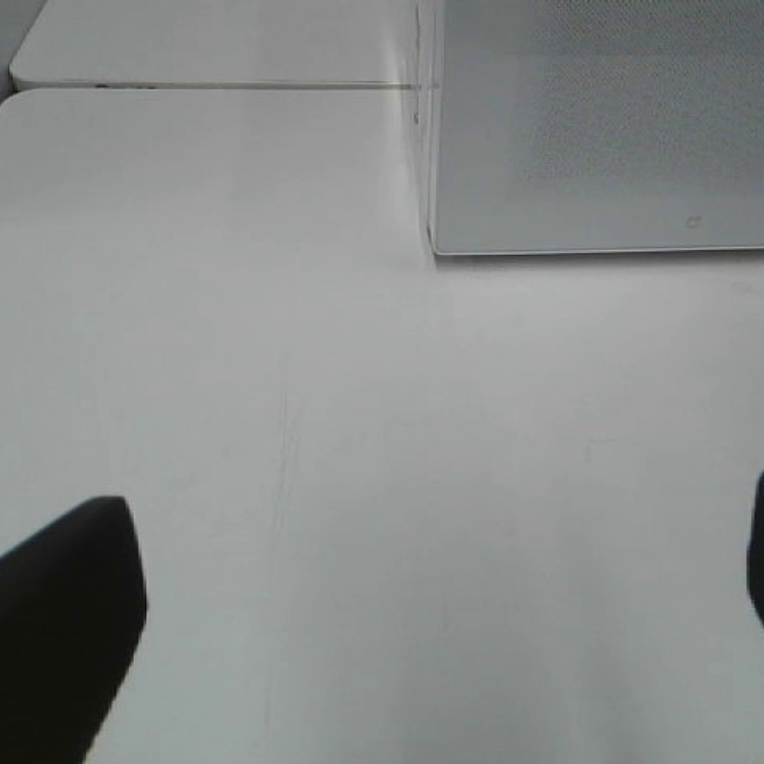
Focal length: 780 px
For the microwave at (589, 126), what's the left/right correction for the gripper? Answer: right: 0.086 metres
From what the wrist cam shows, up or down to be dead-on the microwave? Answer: up
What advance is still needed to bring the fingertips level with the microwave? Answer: 0.372 metres
